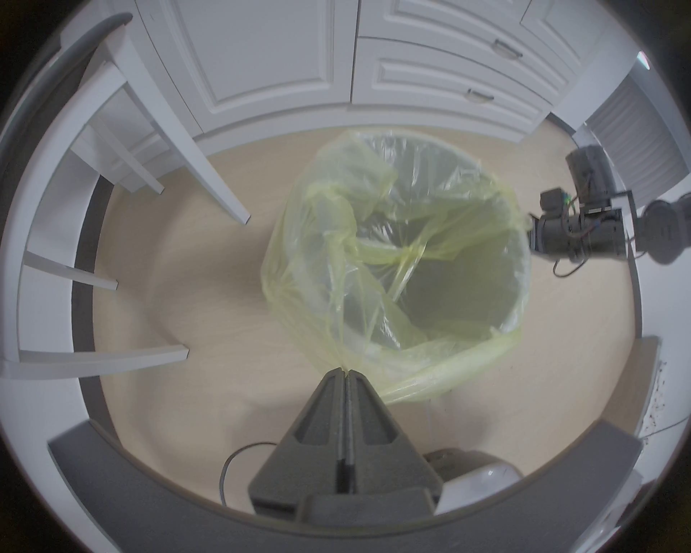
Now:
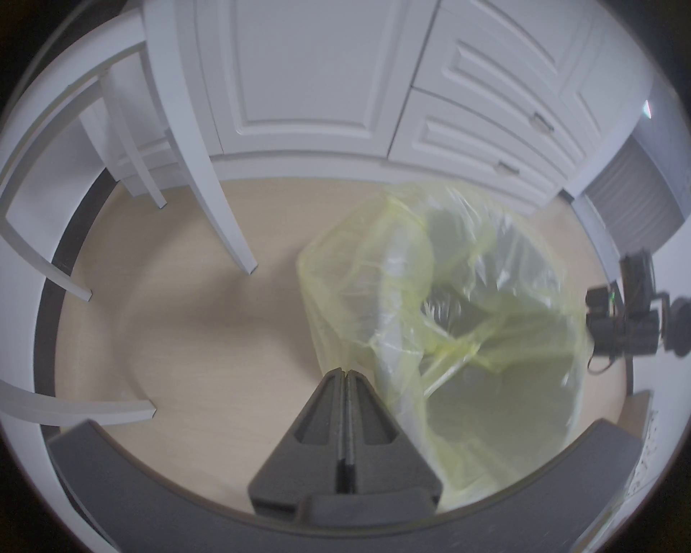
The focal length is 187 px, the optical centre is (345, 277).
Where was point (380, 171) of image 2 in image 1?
[348, 115]
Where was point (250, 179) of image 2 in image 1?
[232, 148]
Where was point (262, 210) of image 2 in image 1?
[248, 172]
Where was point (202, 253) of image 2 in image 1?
[205, 218]
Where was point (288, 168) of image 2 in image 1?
[263, 130]
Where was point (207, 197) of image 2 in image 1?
[200, 169]
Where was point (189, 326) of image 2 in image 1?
[205, 275]
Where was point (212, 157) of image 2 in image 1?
[194, 138]
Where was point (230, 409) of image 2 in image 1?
[245, 331]
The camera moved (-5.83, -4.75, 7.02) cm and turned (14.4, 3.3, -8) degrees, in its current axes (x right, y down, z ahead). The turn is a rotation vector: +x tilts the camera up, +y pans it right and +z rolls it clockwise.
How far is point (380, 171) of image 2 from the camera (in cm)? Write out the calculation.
In image 1: (348, 115)
Lens distortion: too large to triangulate
Depth ≈ 46.5 cm
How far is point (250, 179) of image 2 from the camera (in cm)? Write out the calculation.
In image 1: (232, 148)
Lens distortion: too large to triangulate
Depth ≈ 44.0 cm
